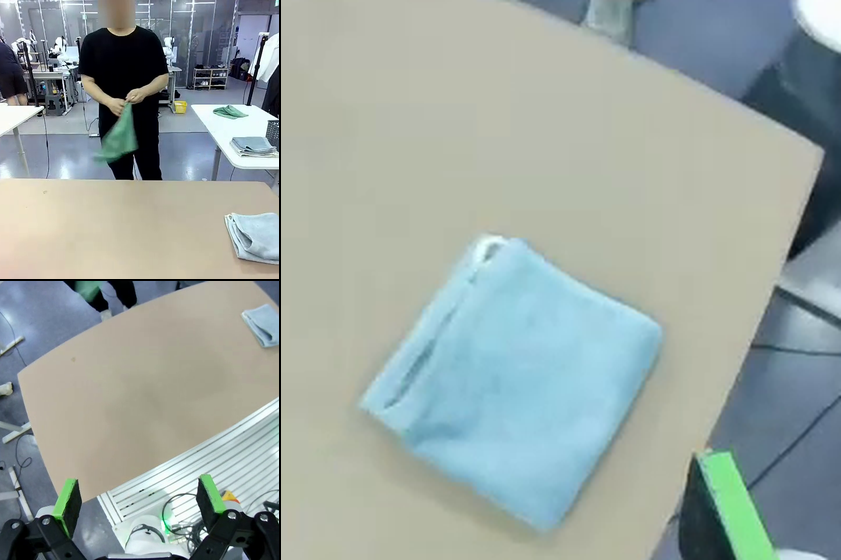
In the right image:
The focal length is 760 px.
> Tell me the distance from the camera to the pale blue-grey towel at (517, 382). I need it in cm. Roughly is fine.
59
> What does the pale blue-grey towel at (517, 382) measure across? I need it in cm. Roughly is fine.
18
